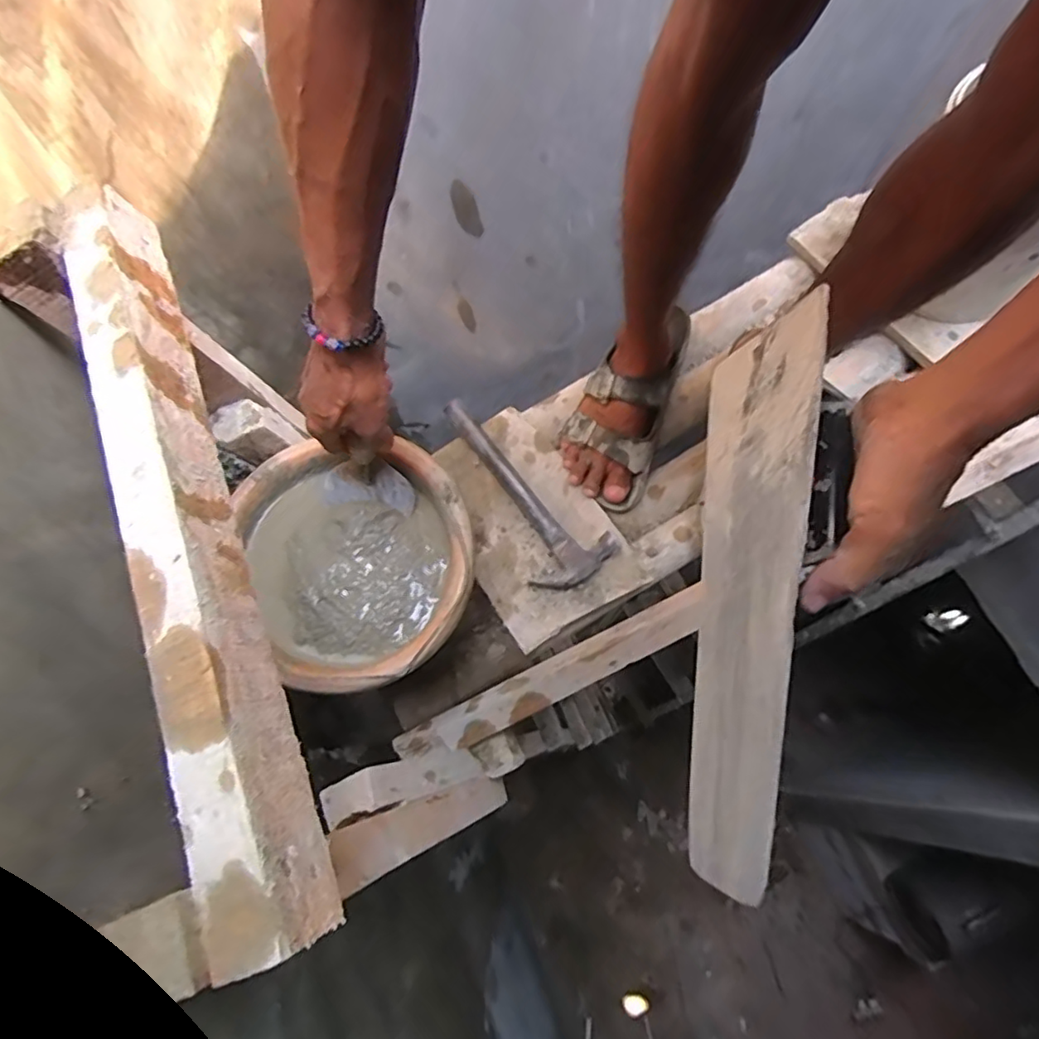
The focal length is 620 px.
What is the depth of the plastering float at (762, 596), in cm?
33.6
